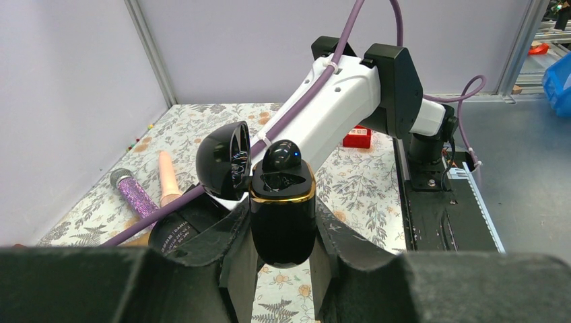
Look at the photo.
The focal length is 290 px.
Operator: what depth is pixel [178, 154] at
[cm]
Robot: 76.1
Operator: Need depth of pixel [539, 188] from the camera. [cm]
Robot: 53.0
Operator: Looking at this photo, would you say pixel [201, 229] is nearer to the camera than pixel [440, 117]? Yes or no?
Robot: yes
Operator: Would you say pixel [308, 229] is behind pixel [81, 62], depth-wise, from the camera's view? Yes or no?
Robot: no
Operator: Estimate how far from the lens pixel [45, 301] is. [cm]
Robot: 3.0
